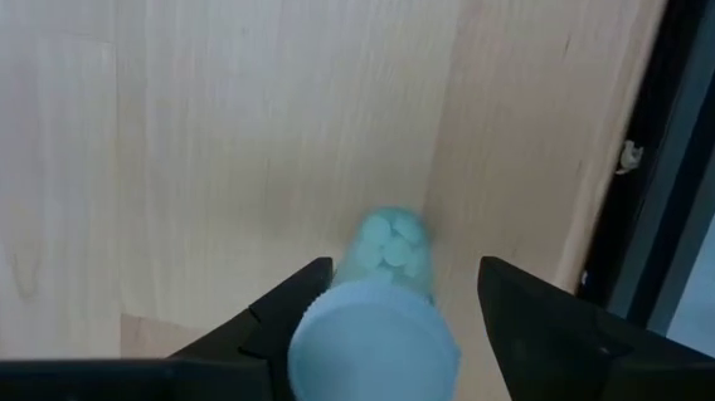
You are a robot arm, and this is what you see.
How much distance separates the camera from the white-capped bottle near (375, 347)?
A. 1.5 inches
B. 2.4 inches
B. 2.4 inches
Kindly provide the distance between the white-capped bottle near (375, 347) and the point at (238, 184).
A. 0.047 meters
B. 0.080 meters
B. 0.080 meters
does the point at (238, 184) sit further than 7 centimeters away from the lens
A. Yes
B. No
A. Yes
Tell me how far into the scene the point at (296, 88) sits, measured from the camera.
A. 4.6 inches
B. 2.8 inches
A. 4.6 inches
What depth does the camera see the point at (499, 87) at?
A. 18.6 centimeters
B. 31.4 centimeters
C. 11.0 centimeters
C. 11.0 centimeters
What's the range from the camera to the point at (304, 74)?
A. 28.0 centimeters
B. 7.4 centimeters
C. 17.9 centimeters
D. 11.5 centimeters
D. 11.5 centimeters
